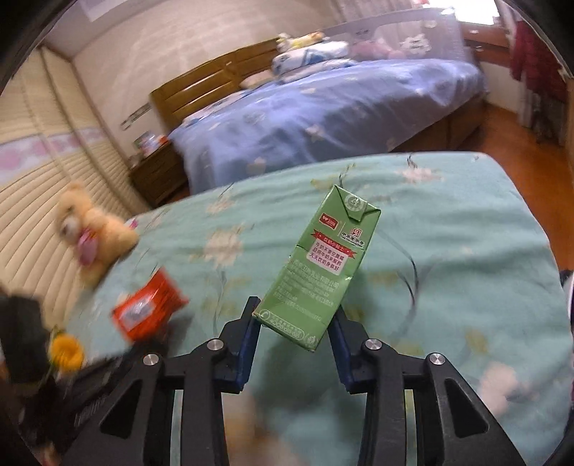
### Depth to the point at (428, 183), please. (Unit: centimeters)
18.7 cm

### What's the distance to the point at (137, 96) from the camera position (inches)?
54.3 in

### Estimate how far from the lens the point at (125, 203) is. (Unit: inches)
53.8 in

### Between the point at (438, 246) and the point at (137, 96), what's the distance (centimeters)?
248.7 cm

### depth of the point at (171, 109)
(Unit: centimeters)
160.7 cm

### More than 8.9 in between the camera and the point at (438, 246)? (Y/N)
N

